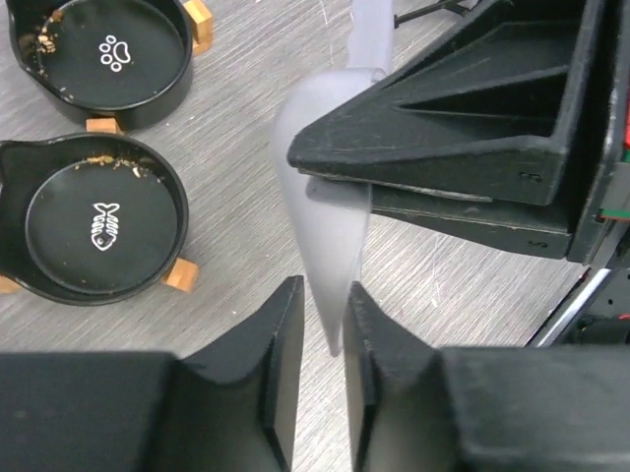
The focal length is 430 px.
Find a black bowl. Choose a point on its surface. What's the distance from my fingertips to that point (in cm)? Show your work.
Where the fingertips would meet: at (319, 289), depth ≈ 14.9 cm
Black bowl: at (87, 238), depth ≈ 32.0 cm
Ahead = object depth - fingertip depth = 32.0 - 14.9 = 17.1 cm
Right of the fingertips ≈ -18.0 cm
Down from the fingertips ≈ -1.7 cm
Distance = √(ahead² + right² + down²) = √(17.1² + (-18.0)² + (-1.7)²) = 24.9 cm
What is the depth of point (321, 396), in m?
0.366
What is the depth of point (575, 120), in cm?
9.3
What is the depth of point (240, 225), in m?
0.375
